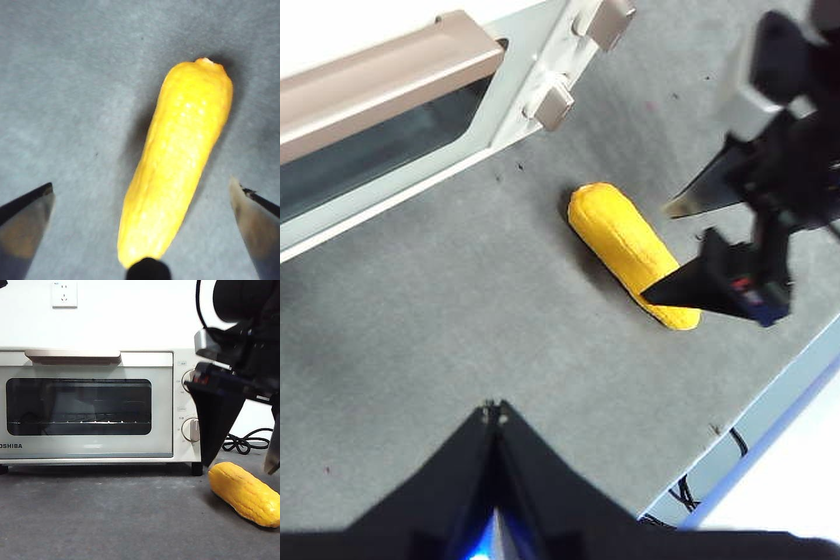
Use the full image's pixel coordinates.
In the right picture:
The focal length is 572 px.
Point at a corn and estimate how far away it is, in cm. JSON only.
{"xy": [630, 253], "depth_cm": 42.2}
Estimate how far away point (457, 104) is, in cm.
31.7
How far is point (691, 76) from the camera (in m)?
0.565
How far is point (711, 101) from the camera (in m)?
0.561
